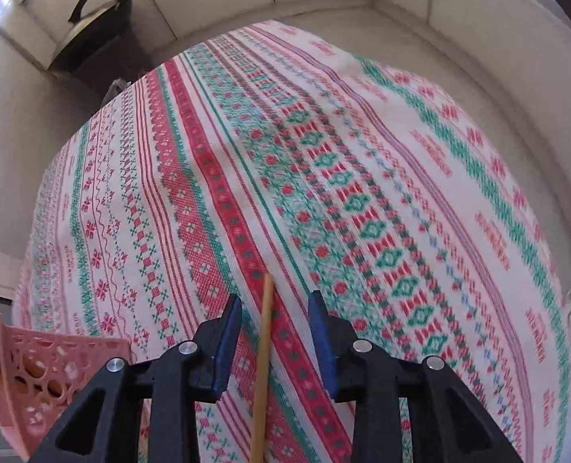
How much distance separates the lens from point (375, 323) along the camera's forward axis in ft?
0.37

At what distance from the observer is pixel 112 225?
16.3 centimetres

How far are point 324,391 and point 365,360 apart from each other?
0.186ft

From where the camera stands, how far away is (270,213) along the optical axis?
14.4cm

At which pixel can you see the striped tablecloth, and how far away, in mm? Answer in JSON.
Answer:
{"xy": [360, 177], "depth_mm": 142}

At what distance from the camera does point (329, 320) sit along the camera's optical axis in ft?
0.30

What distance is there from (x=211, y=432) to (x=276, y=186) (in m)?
0.16

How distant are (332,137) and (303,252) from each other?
0.08 m

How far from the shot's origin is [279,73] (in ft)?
0.59

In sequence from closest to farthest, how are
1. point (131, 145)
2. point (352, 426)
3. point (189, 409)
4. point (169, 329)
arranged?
point (189, 409), point (352, 426), point (169, 329), point (131, 145)

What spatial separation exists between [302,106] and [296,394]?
181 millimetres

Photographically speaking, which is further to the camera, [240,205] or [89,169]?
[89,169]

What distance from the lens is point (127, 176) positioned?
173 millimetres

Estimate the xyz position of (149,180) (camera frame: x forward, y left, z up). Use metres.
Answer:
(0.165, 0.103, 0.040)

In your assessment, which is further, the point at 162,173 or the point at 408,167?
the point at 162,173

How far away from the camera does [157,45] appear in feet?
2.15

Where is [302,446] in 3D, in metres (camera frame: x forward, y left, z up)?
(0.095, -0.011, -0.115)

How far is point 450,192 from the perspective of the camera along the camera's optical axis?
0.420 ft
